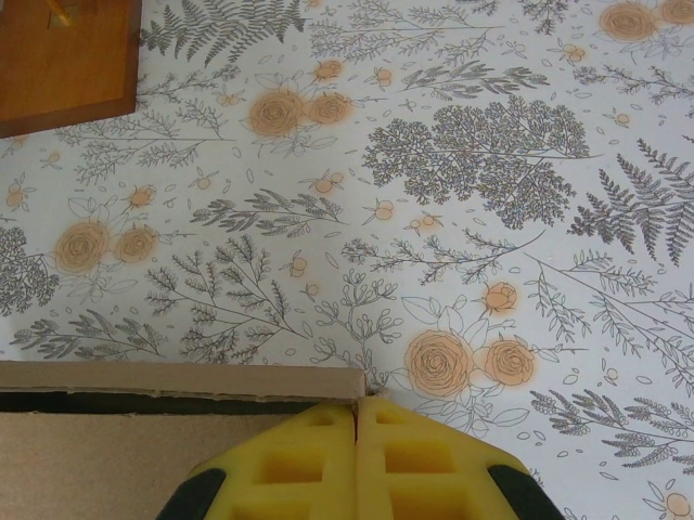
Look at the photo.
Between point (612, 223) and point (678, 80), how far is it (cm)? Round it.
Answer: 13
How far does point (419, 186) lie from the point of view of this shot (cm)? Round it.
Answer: 29
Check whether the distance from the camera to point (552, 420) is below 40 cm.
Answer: yes
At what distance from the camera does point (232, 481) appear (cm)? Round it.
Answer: 6
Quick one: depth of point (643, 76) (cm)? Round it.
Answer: 31
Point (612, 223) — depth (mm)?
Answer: 270
